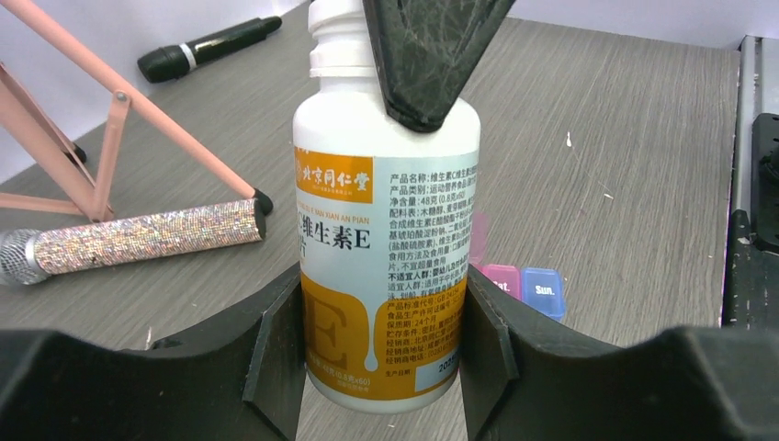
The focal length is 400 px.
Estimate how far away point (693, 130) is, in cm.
43.0
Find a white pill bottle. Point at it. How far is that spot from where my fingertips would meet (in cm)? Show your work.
Where the fingertips would meet: at (380, 270), depth ~ 14.9 cm
White pill bottle: at (385, 178), depth ~ 9.0 cm
Forward = object depth - fingertip depth = 9.0 - 14.9 = -5.9 cm
Right of the fingertips ~ 0.2 cm
Down from the fingertips ~ -2.8 cm
Straight-line distance = sqrt(forward**2 + right**2 + down**2) = sqrt((-5.9)**2 + 0.2**2 + (-2.8)**2) = 6.5 cm
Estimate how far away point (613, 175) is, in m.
0.395
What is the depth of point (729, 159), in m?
0.396
